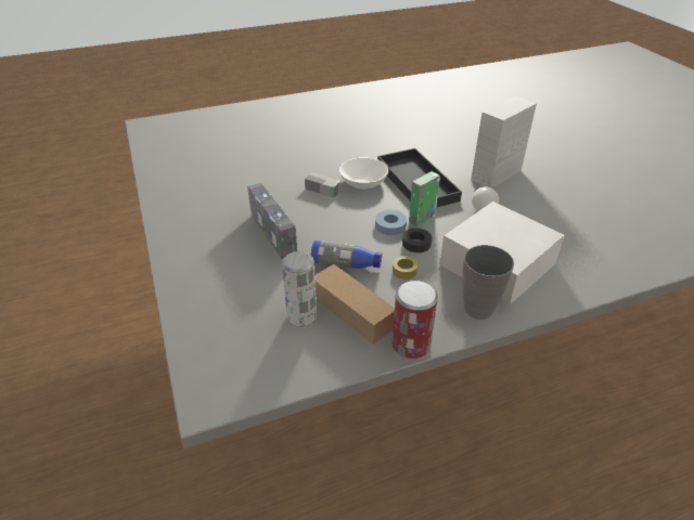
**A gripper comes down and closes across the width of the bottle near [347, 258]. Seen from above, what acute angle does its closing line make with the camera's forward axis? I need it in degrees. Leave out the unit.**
13

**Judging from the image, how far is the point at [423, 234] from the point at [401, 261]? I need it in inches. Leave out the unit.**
3.8

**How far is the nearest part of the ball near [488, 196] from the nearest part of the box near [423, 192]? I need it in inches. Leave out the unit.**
3.3

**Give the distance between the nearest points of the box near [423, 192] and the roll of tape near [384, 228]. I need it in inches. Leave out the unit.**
0.3

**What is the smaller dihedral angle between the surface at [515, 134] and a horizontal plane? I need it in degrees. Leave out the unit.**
90

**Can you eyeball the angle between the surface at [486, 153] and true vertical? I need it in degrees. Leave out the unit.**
0

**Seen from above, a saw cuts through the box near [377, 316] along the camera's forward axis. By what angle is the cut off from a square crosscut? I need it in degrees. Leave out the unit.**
47

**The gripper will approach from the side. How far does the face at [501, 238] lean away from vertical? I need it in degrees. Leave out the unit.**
90

